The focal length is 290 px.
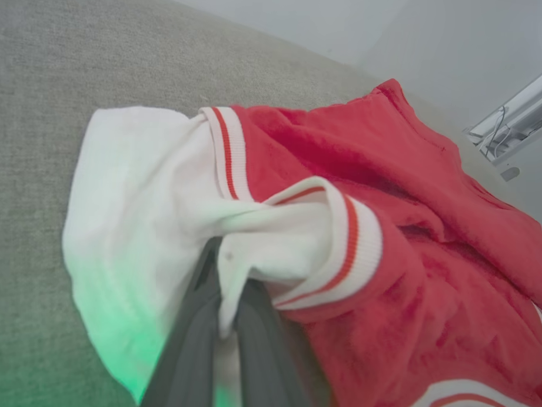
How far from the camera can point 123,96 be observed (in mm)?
116

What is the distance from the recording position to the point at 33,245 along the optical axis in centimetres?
7.1

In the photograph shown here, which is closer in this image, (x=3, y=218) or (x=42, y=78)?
(x=3, y=218)

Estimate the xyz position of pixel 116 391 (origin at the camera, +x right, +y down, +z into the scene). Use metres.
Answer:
(-0.040, 0.049, 0.070)

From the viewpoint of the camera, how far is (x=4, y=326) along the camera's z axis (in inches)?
2.35

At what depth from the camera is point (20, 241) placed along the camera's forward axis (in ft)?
0.226

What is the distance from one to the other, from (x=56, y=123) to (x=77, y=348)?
0.244ft

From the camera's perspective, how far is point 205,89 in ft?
0.496

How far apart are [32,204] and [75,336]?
0.040 metres

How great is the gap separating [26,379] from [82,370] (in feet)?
0.040

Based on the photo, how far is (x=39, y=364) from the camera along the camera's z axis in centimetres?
6.1

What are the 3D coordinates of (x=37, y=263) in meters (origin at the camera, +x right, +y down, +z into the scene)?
(-0.063, 0.016, 0.069)

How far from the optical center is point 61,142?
0.089 meters

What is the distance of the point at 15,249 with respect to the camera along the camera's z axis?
68 millimetres

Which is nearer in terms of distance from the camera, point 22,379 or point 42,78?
point 22,379
